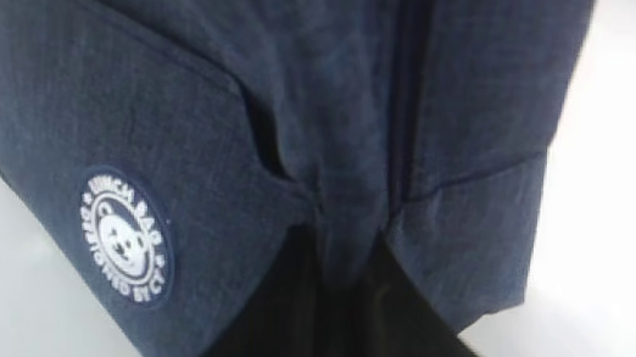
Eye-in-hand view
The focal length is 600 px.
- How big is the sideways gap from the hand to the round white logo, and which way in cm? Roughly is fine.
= 5 left
